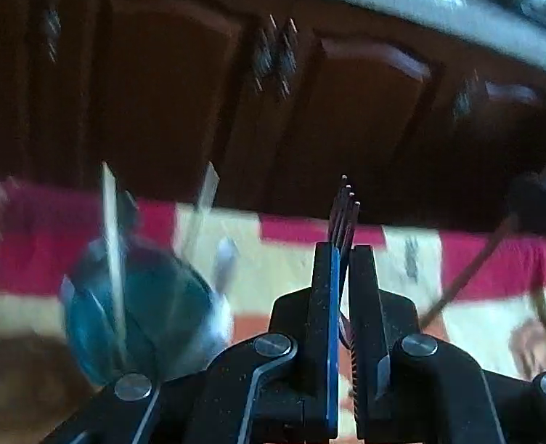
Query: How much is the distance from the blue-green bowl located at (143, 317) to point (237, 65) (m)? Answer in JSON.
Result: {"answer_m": 0.557}
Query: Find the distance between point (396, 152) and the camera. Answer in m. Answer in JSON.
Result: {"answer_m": 0.957}
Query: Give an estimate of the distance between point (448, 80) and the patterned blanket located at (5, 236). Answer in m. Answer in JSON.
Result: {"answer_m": 0.831}
